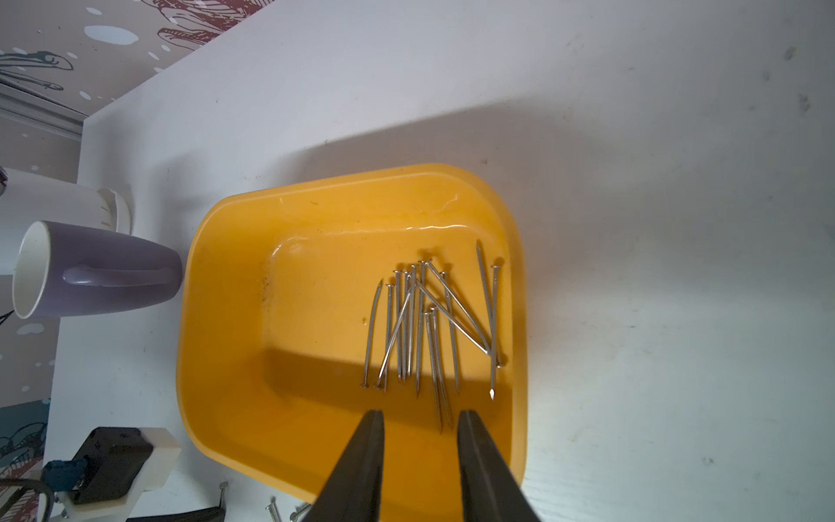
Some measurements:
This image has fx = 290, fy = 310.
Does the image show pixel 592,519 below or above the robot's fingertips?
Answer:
Below
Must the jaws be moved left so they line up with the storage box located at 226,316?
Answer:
Yep
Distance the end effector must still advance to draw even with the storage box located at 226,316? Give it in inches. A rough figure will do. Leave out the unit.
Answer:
5
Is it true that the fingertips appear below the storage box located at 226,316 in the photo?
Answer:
Yep
